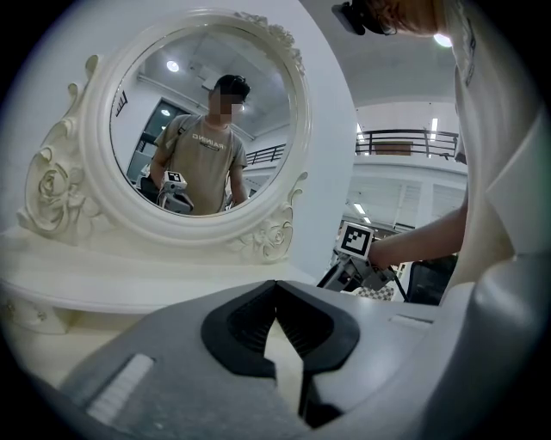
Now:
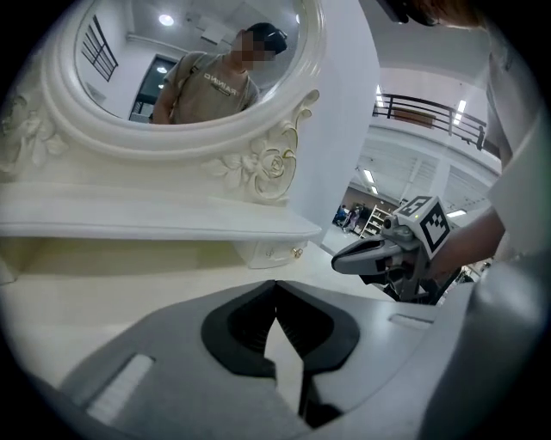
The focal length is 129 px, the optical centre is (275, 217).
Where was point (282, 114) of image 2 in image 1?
[281, 198]
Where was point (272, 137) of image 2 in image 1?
[274, 215]
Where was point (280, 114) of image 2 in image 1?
[280, 199]
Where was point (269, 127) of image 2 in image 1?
[273, 210]
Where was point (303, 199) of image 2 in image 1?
[300, 253]
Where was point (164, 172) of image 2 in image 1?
[199, 252]
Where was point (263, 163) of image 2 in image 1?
[268, 236]
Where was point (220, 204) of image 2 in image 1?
[240, 272]
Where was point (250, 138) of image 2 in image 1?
[260, 222]
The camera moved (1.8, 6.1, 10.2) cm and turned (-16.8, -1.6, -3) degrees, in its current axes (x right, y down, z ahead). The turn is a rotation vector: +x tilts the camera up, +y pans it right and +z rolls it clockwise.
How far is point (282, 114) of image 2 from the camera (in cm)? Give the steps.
Same point in image 1: (281, 198)
Lens distortion: too large to triangulate
Depth by eye ≈ 22.9 cm
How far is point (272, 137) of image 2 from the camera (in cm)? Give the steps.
Same point in image 1: (274, 215)
Lens distortion: too large to triangulate
Depth by eye ≈ 25.2 cm
